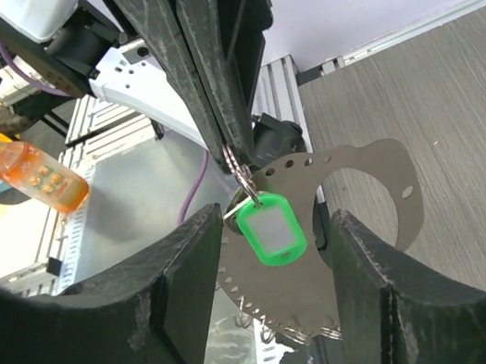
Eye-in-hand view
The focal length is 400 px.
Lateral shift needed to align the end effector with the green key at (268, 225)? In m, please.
left by 0.002 m
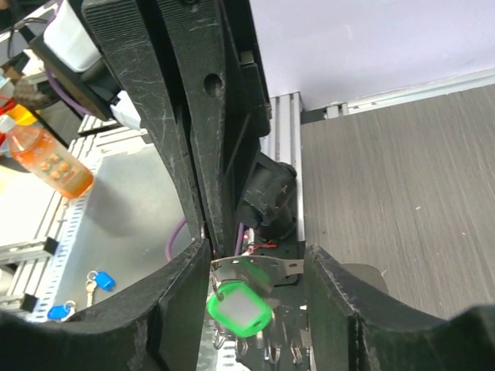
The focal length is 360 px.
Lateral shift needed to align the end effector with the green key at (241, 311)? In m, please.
left by 0.007 m
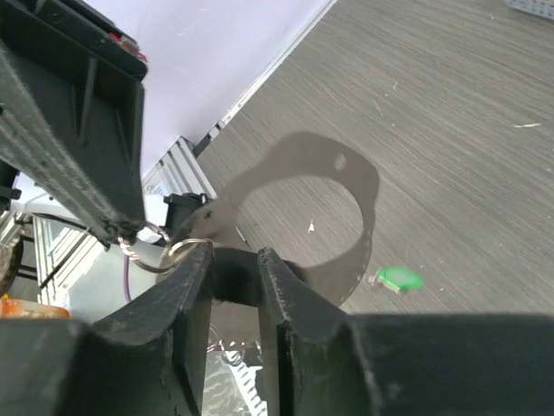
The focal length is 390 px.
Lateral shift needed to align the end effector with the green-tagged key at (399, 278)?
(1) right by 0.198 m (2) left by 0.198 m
1
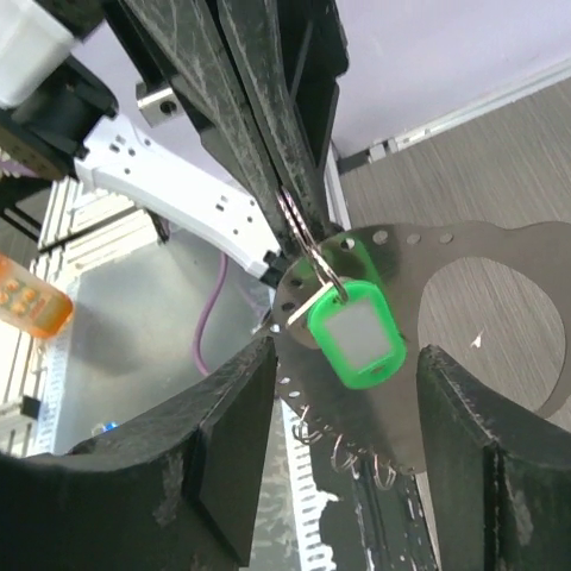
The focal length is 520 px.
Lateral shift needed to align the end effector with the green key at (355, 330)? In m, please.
right by 0.003 m
